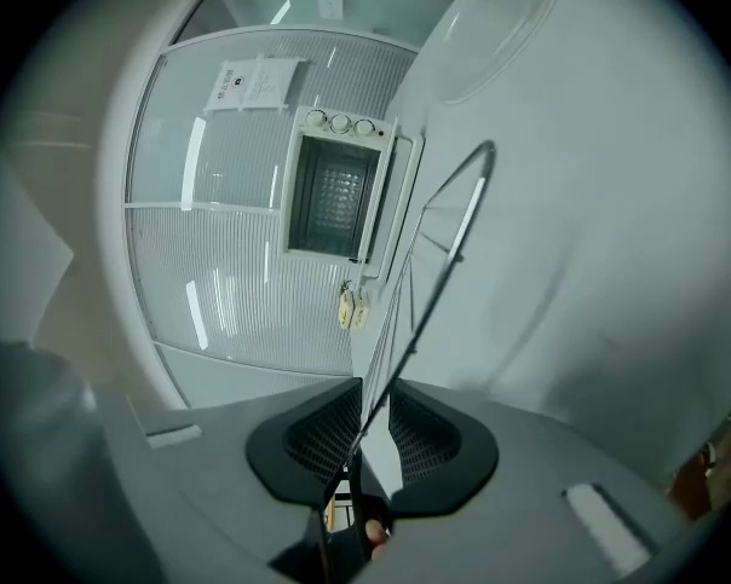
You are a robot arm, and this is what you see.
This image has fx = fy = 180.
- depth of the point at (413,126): 11.4 inches
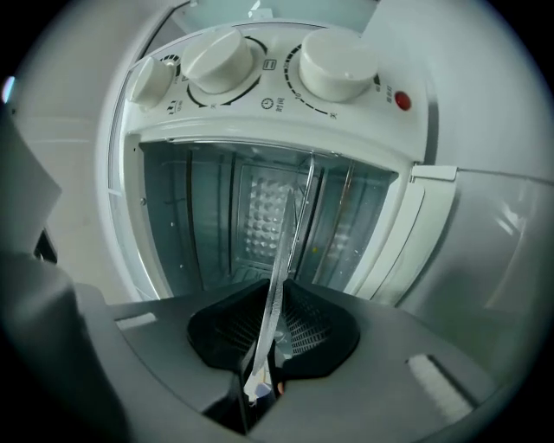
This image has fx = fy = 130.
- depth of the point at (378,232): 3.2 inches
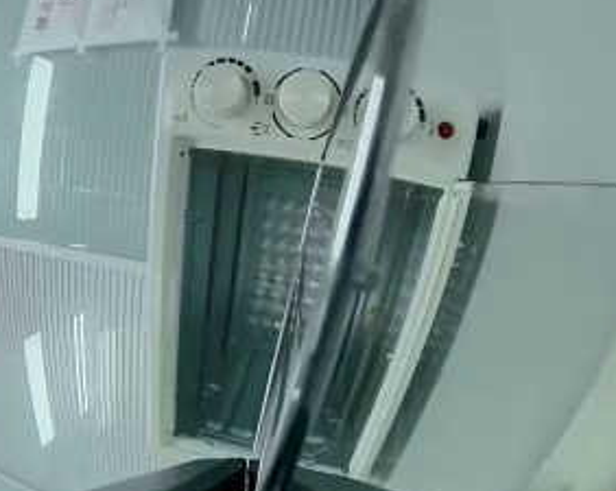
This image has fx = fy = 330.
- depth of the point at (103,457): 31.9 inches
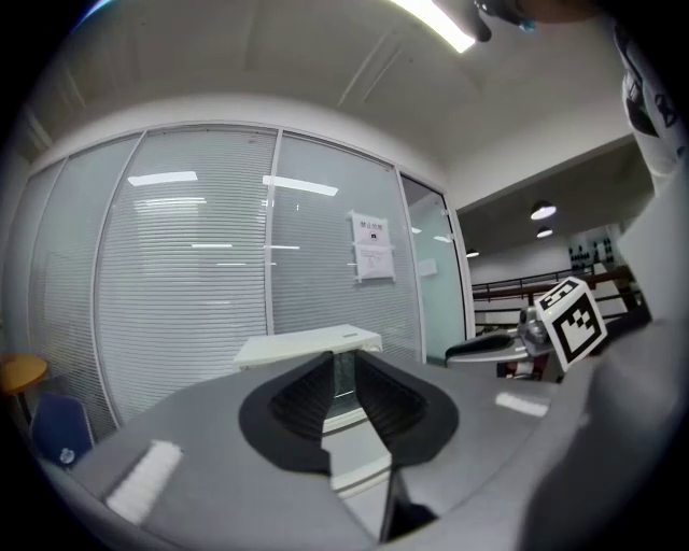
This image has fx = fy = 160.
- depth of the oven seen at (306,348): 15.7 inches
